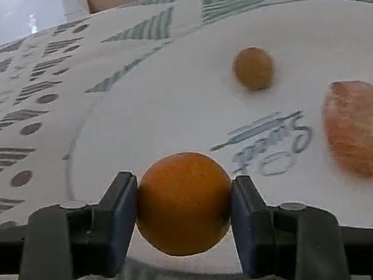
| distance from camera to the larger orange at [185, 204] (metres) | 0.129 |
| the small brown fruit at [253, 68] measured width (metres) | 0.026 |
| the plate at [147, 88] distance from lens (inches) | 12.2 |
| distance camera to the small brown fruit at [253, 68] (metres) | 0.299 |
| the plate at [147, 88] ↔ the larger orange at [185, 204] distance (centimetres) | 18.4 |
